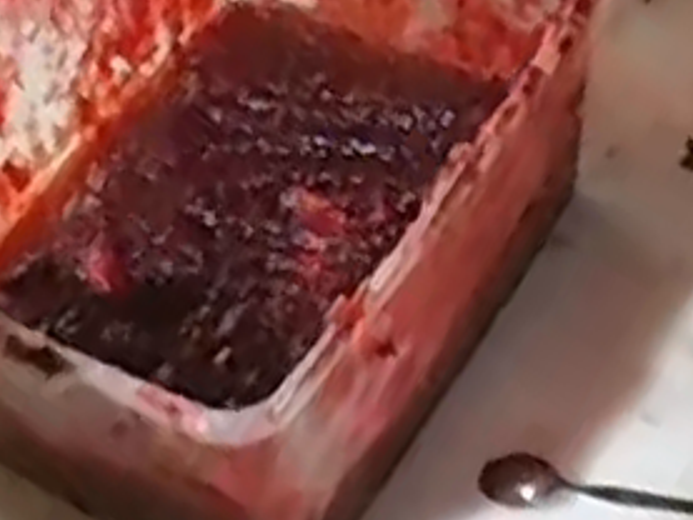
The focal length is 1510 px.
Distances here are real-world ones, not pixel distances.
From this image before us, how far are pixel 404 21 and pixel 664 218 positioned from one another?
0.664 feet

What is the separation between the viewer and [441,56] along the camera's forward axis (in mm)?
936

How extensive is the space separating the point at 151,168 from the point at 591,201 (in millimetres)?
266

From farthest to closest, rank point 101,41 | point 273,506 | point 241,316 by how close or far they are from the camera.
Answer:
1. point 101,41
2. point 241,316
3. point 273,506

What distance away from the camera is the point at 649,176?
0.933 m

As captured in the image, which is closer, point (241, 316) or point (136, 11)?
point (241, 316)

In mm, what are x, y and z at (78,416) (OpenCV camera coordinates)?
(-123, 71, 696)

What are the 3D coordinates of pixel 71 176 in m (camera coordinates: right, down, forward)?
(-0.167, -0.051, 0.915)

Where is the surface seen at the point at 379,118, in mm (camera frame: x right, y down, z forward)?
(20, -86, 908)

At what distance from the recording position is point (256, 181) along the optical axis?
34.69 inches

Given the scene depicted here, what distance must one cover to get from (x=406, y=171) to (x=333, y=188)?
0.044 m

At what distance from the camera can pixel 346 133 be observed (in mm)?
902

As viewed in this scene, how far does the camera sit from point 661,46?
1.003 metres

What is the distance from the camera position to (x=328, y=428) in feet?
2.296

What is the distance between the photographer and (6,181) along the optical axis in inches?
34.35

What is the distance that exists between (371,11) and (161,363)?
28.2cm

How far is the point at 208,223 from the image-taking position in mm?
863

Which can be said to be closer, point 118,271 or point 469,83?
point 118,271

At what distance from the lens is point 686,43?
39.47 inches

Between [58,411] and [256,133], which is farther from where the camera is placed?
[256,133]

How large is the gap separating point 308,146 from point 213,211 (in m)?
0.073

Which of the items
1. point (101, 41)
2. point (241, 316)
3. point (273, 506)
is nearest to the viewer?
point (273, 506)

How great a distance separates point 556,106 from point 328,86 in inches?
7.80
